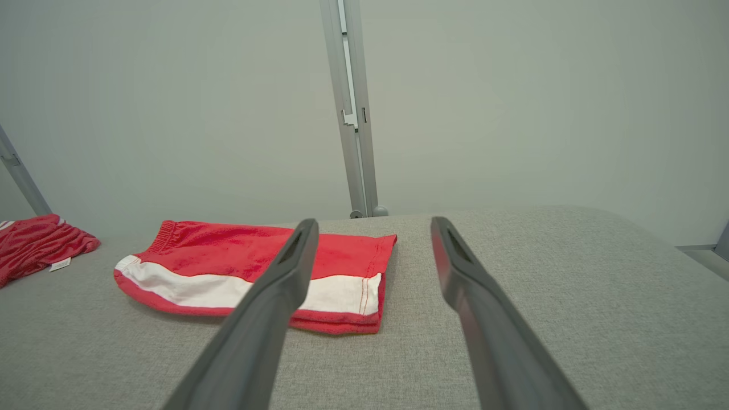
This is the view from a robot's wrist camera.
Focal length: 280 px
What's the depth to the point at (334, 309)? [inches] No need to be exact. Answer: 10 in.
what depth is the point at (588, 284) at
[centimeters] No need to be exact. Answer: 28 cm.
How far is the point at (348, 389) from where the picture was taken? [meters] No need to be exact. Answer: 0.21 m.
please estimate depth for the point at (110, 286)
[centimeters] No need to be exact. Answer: 35 cm.
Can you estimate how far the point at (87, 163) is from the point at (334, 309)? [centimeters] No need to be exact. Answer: 94 cm.
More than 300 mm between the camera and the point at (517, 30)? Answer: Yes.
